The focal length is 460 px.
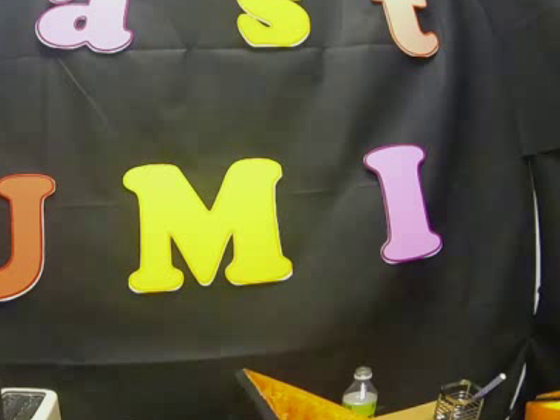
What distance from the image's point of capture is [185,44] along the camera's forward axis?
95.1 cm

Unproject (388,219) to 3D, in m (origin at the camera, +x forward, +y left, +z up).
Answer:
(1.009, -0.249, -0.027)

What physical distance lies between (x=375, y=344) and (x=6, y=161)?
912mm

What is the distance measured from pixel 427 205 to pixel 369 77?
0.370m

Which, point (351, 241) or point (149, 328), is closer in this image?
point (149, 328)

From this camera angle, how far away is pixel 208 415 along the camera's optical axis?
859 mm

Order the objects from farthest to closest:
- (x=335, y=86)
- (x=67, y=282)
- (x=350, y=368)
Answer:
(x=335, y=86)
(x=350, y=368)
(x=67, y=282)

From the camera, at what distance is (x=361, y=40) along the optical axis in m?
1.082

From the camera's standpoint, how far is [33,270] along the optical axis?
0.803 meters

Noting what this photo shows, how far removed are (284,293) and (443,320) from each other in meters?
0.394

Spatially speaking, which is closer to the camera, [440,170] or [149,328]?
[149,328]

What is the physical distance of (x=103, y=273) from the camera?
846 mm

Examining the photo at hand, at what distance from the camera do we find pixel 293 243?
963 millimetres

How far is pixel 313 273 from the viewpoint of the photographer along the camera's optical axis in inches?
37.62

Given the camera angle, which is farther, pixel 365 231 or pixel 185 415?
pixel 365 231

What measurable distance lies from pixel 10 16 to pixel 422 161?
1.055 meters

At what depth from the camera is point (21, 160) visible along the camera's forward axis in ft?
2.670

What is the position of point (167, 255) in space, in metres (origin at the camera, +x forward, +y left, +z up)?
(0.895, 0.225, -0.106)

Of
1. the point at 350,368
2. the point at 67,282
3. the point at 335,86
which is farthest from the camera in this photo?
the point at 335,86

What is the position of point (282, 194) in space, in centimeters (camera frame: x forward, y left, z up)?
(97.9, -0.6, 3.7)

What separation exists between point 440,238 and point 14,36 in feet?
3.676

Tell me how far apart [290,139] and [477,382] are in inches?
31.81

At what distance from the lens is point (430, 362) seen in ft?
3.147
